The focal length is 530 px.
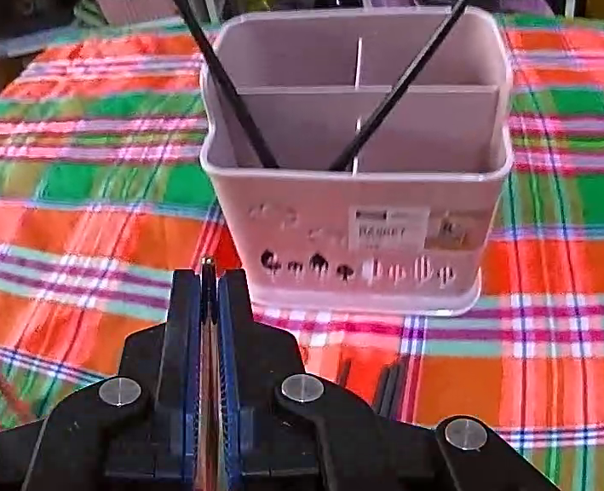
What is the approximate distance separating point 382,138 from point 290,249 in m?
0.076

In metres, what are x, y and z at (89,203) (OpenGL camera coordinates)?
(-0.165, 0.030, -0.386)

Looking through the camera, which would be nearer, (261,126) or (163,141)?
(261,126)

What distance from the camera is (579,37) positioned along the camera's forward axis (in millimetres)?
477

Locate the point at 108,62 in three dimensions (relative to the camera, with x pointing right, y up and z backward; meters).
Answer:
(-0.225, 0.213, -0.559)

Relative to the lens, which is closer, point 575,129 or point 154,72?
point 575,129

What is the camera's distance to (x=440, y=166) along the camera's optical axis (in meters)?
0.271

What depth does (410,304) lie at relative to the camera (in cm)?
30.1

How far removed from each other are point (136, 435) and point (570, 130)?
1.293ft

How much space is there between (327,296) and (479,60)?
0.157 meters

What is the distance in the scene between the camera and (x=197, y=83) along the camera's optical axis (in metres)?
0.485

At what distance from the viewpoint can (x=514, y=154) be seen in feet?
1.184

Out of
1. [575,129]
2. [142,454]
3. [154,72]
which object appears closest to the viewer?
[142,454]

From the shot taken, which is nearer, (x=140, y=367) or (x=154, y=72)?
(x=140, y=367)

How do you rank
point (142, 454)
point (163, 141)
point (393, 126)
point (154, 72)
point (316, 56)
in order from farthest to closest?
point (154, 72), point (163, 141), point (316, 56), point (393, 126), point (142, 454)

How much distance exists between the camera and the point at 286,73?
0.957 feet

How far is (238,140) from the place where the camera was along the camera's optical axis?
10.76 inches

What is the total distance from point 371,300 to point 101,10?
4.267 ft

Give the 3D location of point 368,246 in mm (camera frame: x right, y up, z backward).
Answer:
(34, -1, -269)

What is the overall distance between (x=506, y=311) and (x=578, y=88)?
0.237 metres

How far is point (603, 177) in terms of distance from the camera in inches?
13.22

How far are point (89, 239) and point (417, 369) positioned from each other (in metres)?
0.245

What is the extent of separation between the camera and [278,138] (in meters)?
0.274
